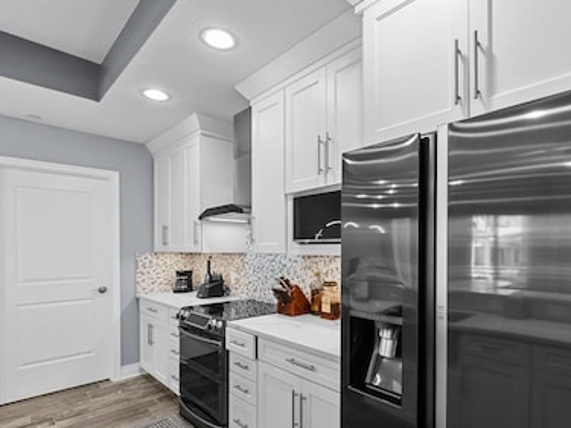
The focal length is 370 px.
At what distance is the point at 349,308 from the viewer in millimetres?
1357

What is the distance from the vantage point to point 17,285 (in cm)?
351

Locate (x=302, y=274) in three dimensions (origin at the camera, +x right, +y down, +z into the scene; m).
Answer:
(0.16, 0.49, 2.84)

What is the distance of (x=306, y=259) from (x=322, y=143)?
1.02m

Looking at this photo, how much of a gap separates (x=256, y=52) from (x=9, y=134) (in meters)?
2.52

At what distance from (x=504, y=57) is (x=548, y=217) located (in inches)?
21.5

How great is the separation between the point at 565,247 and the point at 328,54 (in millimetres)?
1695

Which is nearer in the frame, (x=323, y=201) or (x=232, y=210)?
(x=323, y=201)

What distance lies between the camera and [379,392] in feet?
4.09

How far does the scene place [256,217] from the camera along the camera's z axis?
8.77ft

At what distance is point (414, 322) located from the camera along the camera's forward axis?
43.6 inches

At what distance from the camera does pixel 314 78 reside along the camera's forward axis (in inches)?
88.2

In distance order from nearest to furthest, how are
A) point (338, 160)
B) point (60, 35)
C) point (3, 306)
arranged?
point (338, 160) → point (60, 35) → point (3, 306)

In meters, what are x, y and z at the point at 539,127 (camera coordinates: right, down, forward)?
(0.66, -0.22, 0.89)

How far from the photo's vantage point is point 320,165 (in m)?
2.14

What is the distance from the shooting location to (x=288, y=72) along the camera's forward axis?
2388 mm

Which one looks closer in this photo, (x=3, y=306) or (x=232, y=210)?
(x=232, y=210)

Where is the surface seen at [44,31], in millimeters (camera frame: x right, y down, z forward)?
(-1528, -1160, 2760)

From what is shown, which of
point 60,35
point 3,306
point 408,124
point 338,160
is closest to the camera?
point 408,124

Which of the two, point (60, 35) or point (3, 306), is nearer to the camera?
point (60, 35)

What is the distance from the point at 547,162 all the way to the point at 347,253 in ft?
2.36

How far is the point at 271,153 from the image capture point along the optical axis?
2561 millimetres

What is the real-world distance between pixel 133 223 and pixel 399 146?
3.48 metres
